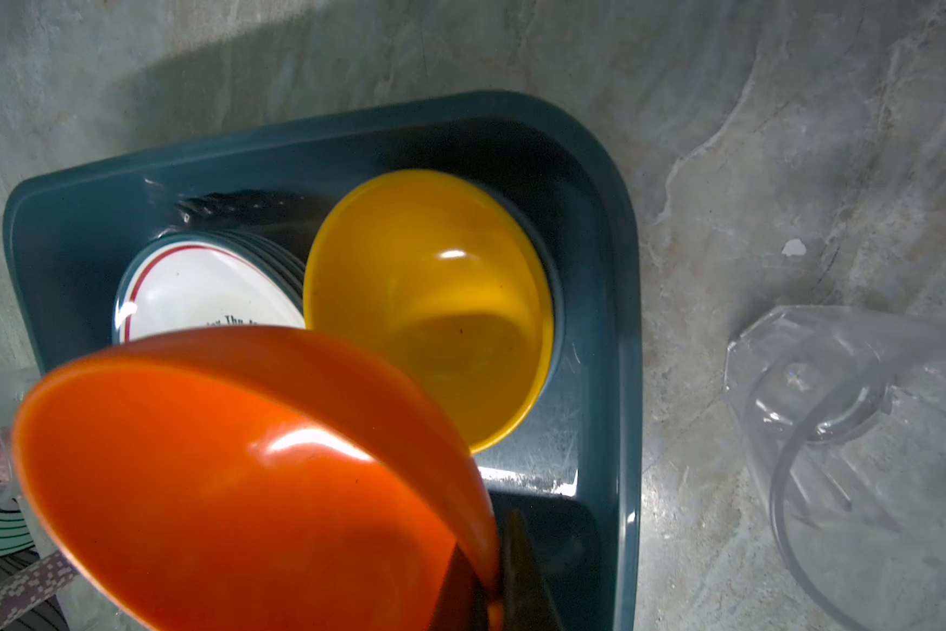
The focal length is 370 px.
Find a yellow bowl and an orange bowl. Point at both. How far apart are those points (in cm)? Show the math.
Yellow bowl: at (424, 279), depth ~ 17.4 cm
Orange bowl: at (251, 480), depth ~ 11.7 cm
Gap across the image ~ 8.1 cm
Depth gap = 17.4 - 11.7 = 5.7 cm
Total distance = sqrt(gap across the image**2 + depth gap**2) = sqrt(8.1**2 + 5.7**2) = 9.9 cm
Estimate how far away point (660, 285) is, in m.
0.179
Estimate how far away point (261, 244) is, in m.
0.201
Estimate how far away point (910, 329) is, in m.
0.154
